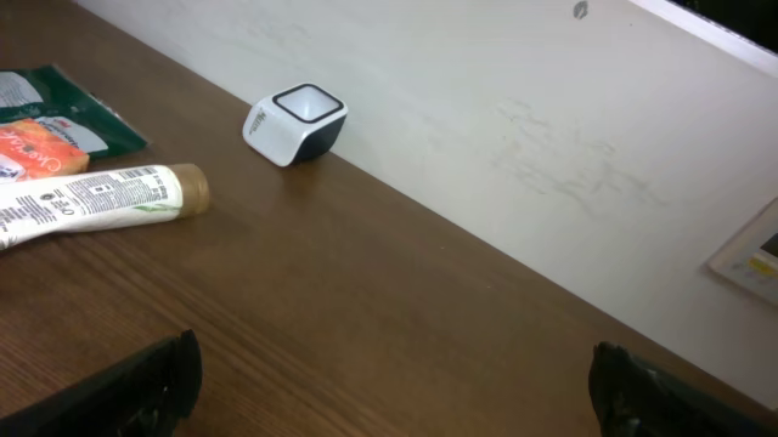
my fingertips and the tube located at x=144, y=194, less than 50 centimetres apart? Yes or no?

Yes

